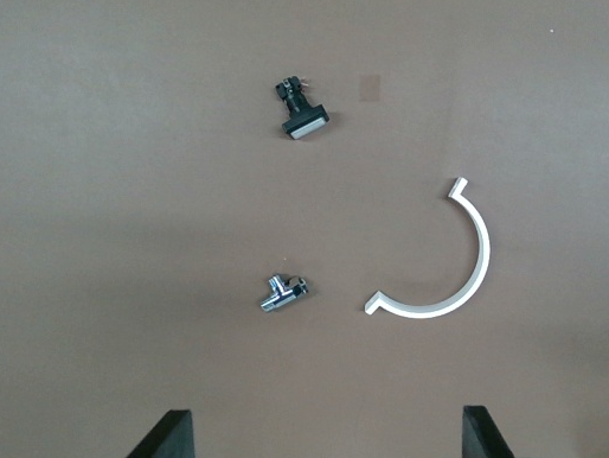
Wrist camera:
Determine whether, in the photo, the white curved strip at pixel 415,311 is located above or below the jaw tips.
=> Above.
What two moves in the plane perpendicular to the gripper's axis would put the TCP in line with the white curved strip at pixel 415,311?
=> 0.078 meters right; 0.053 meters down.
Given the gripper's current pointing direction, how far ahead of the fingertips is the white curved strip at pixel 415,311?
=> About 0.391 meters.
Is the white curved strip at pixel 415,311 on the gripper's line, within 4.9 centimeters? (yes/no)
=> No
